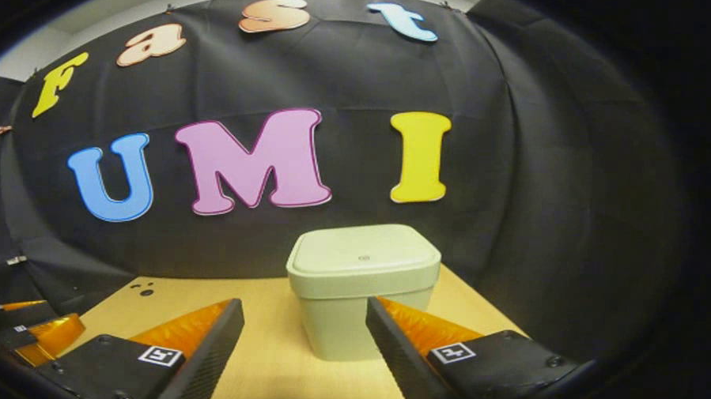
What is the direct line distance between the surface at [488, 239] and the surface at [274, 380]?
about 857 mm
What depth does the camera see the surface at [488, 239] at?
about 797 mm
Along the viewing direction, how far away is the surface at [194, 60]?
about 397 mm
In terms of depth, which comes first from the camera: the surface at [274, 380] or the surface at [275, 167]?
the surface at [274, 380]
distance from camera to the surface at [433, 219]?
about 712 mm
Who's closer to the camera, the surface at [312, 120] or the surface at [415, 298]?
the surface at [415, 298]
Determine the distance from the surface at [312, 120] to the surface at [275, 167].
about 161 mm
